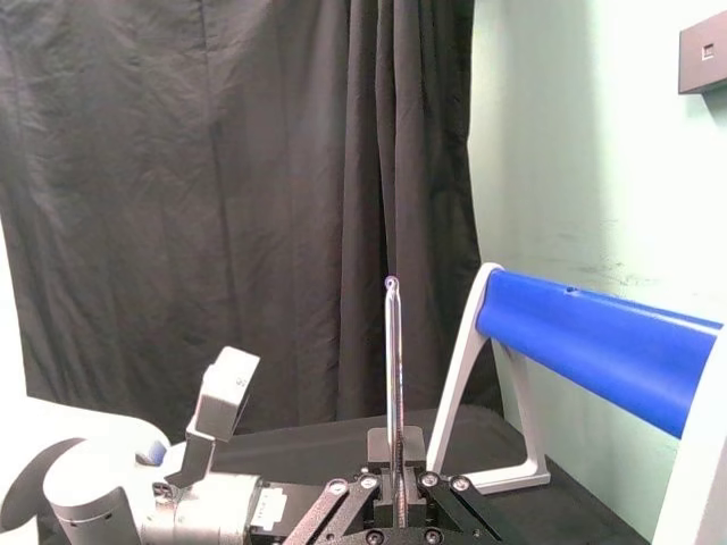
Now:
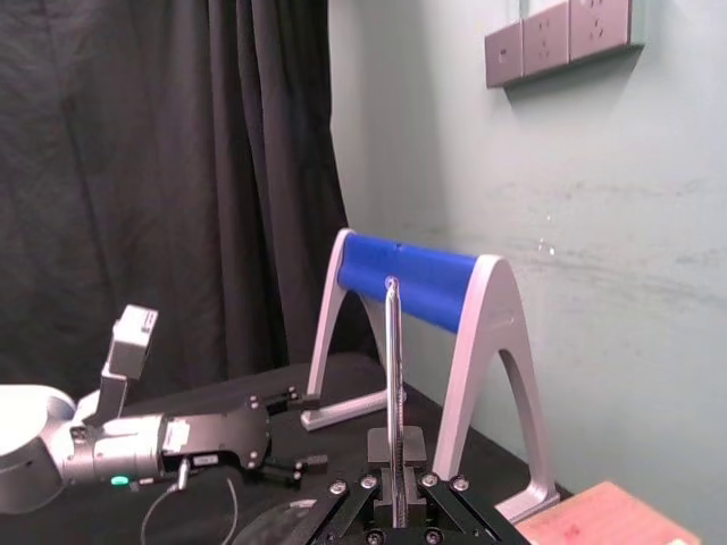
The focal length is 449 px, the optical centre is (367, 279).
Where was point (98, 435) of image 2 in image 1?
[182, 496]
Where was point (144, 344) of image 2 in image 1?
[238, 398]
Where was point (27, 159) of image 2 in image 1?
[177, 179]
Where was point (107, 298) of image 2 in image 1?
[231, 313]
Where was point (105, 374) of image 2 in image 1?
[190, 430]
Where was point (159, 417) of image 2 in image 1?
[254, 479]
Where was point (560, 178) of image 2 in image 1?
out of view
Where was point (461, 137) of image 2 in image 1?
[632, 158]
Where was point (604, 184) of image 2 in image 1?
out of view
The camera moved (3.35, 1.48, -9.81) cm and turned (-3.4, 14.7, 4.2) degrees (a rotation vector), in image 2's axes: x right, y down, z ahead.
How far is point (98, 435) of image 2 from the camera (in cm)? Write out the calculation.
Match in image 1: (182, 496)
Lens distortion: small
Corrected for the turn = (182, 496) rotated by (3.4, -14.7, -4.2) degrees = (55, 512)
Shift in y = 512 - 435 = 77 px
Pixels from centre = 512 - 279 = 233 px
Depth = (focal length * move down - pixels from centre * move ahead) / shift = (449 * 1.48 - 233 * (-9.81)) / 77 = (664.52 - (-2285.73)) / 77 = 2950.25 / 77 = 38.3 cm
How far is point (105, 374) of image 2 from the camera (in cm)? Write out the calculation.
Match in image 1: (190, 430)
Lens distortion: small
Corrected for the turn = (190, 430) rotated by (3.4, -14.7, -4.2) degrees = (57, 439)
Shift in y = 439 - 374 = 65 px
Pixels from centre = 439 - 279 = 160 px
Depth = (focal length * move down - pixels from centre * move ahead) / shift = (449 * 1.48 - 160 * (-9.81)) / 65 = (664.52 - (-1569.6)) / 65 = 2234.12 / 65 = 34.4 cm
